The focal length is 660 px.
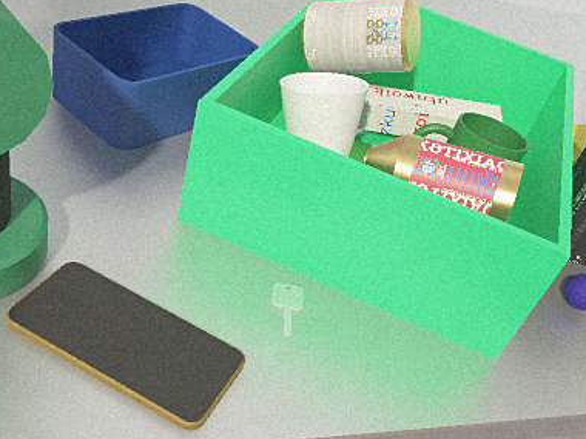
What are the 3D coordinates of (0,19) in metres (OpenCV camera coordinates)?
(-0.156, -0.107, 0.358)

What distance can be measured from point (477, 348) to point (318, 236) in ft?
0.538

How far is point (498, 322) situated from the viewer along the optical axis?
0.532 metres

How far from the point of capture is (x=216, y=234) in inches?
22.93

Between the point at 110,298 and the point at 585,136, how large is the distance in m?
0.660

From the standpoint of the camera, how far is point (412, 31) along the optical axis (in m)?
0.679

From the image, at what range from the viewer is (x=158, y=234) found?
1.856ft

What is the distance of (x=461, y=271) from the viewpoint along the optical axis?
518mm

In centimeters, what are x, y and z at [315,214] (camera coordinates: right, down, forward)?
(1.8, -0.3, 53.5)

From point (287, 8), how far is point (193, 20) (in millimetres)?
291

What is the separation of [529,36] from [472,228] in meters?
0.851

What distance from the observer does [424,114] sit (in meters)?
0.752

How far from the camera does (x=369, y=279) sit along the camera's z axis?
0.552 meters

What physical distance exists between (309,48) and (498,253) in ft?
1.025

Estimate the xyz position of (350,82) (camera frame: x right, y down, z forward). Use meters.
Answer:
(0.058, -0.138, 0.680)

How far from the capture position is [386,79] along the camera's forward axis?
871mm

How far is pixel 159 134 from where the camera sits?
0.668m

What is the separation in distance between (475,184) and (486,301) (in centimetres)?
9.3
